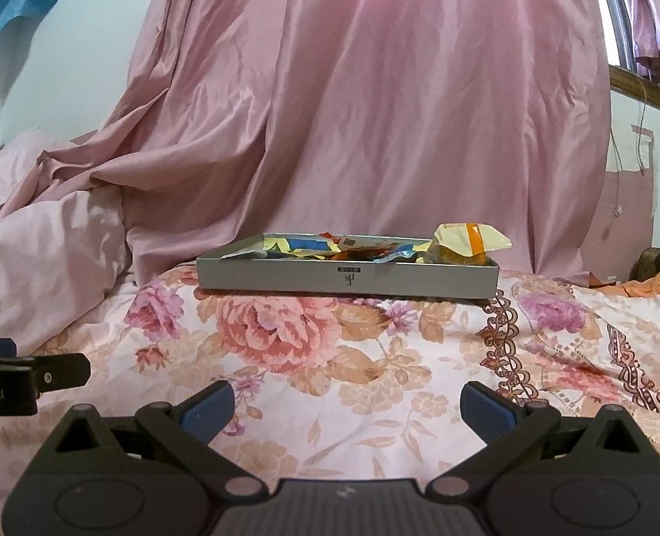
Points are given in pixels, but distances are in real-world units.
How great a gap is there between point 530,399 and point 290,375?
243mm

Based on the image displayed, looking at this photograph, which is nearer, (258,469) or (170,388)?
(258,469)

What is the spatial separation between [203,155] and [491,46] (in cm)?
58.7

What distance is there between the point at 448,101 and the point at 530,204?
0.978 ft

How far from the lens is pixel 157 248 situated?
529 mm

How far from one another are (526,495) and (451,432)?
0.808 ft

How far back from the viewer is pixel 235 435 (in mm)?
260

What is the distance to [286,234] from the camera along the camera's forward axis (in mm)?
630

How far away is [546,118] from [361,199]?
0.46 metres

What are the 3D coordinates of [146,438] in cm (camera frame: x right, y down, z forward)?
(-4.6, 4.1, 7.1)

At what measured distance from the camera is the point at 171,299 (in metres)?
0.42

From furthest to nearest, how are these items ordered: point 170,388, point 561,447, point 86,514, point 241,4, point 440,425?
point 241,4 > point 170,388 > point 440,425 > point 561,447 > point 86,514

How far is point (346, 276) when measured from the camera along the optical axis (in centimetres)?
37.5

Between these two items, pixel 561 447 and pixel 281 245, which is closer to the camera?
pixel 561 447

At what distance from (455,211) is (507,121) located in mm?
239

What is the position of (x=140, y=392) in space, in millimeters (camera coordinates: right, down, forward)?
(-194, 121, 302)

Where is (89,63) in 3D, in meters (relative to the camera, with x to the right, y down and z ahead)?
(-0.728, -0.636, 0.741)

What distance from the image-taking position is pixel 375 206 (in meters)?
0.65

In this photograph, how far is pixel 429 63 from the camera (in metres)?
0.56

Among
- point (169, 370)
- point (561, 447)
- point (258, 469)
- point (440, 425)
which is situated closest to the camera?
point (561, 447)

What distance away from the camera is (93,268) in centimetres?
42.7

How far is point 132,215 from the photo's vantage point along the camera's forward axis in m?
0.52

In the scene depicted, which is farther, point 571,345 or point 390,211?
point 390,211
